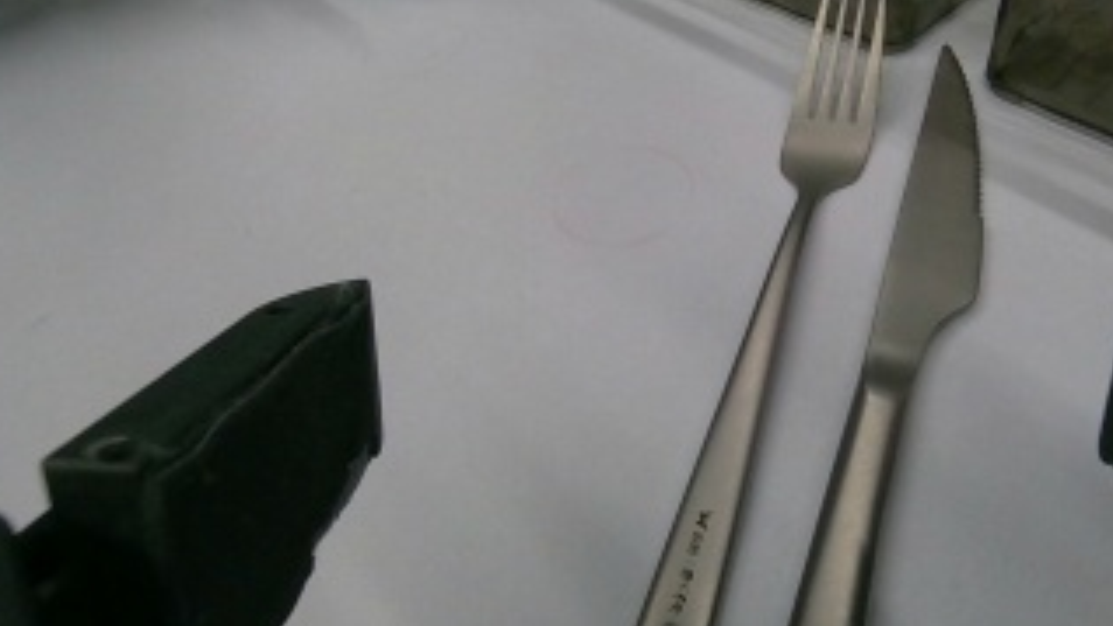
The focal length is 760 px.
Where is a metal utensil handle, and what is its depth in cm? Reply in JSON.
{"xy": [827, 620], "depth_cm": 13.0}
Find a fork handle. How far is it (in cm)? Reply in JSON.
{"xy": [673, 578], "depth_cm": 13.9}
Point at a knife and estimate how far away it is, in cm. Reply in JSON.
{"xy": [932, 274], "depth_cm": 17.5}
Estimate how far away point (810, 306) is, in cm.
17.7
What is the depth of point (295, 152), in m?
0.25
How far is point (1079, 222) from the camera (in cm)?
18.3
